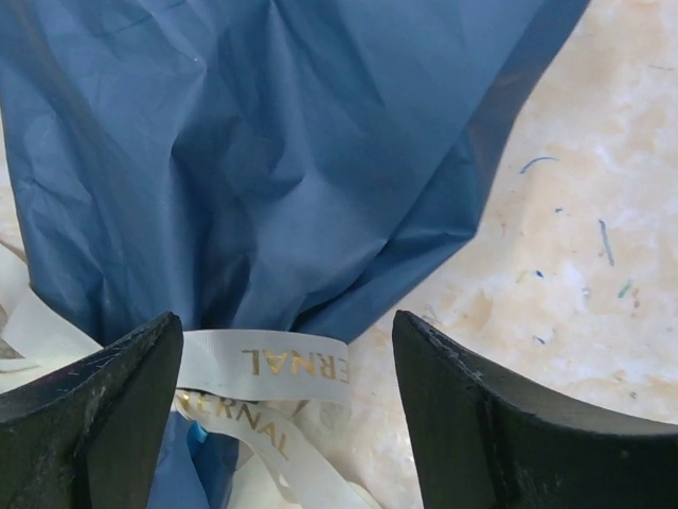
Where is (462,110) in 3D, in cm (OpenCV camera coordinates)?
(3.7, -4.3, 14.2)

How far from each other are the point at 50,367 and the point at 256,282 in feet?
0.310

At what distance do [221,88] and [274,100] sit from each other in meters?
0.022

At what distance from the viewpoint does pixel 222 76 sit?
0.478ft

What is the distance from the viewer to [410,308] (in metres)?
0.241

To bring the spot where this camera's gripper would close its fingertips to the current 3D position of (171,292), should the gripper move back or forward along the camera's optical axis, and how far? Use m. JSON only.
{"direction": "forward", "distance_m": 0.019}

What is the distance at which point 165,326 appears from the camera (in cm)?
12.4

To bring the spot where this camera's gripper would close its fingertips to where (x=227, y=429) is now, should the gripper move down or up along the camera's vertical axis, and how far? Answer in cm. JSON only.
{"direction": "down", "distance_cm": 4.4}

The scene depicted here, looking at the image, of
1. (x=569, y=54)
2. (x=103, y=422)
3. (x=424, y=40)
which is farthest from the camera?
(x=569, y=54)

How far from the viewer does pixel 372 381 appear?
23.7 centimetres

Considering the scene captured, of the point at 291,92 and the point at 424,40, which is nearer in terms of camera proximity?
the point at 424,40

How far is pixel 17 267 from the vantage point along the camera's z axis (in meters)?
0.231

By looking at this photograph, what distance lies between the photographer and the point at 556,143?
25.3cm

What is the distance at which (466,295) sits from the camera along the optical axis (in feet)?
0.799

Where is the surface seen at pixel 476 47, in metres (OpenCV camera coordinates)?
(0.038, -0.058, 0.132)

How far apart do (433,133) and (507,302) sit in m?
0.129

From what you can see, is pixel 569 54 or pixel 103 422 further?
pixel 569 54

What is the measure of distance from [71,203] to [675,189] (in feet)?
0.977

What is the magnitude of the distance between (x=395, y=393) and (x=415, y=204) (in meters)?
0.110

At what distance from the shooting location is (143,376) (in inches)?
4.15

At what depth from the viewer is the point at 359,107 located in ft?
0.505

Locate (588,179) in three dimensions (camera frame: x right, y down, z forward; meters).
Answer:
(0.131, -0.039, 0.252)

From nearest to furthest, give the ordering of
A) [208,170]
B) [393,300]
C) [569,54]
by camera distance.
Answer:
[208,170], [393,300], [569,54]

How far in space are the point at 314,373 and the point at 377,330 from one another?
8.0 centimetres

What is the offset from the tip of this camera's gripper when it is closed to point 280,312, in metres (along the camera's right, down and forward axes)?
(-0.008, 0.002, 0.041)

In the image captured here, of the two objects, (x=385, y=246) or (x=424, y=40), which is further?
(x=385, y=246)

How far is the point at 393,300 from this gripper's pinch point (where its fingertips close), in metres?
0.050
